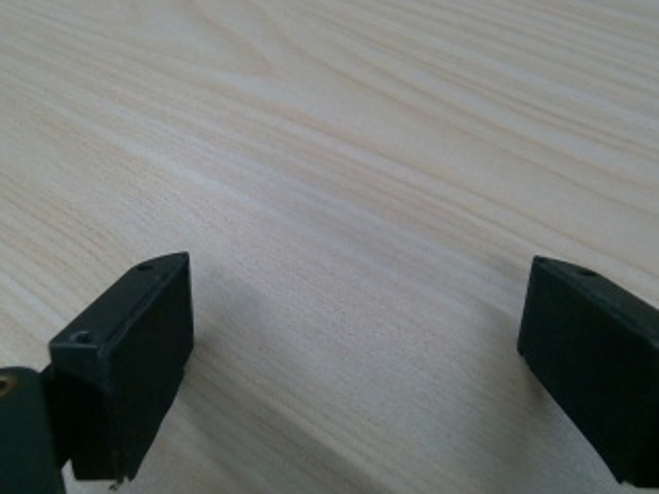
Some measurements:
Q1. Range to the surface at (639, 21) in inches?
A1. 7 inches.

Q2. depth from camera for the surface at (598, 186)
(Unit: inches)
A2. 5 inches.

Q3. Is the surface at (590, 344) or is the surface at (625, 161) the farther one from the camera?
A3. The surface at (625, 161).

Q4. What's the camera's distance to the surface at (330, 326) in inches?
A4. 4 inches.

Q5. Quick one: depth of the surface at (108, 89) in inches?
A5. 6 inches.

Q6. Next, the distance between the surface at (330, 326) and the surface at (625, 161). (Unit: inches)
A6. 4 inches.

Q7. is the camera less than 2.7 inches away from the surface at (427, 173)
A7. Nope.

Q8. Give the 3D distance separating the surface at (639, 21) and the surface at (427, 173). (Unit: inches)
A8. 4 inches.

